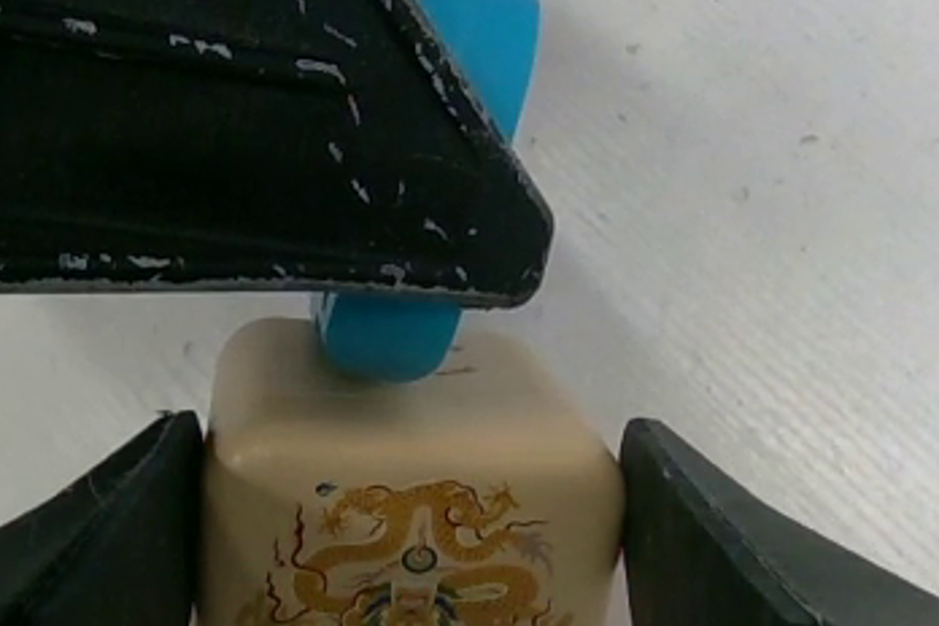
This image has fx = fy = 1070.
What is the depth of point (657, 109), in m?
0.242
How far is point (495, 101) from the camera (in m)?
0.126
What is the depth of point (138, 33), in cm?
10.7
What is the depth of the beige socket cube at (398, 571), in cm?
13.7
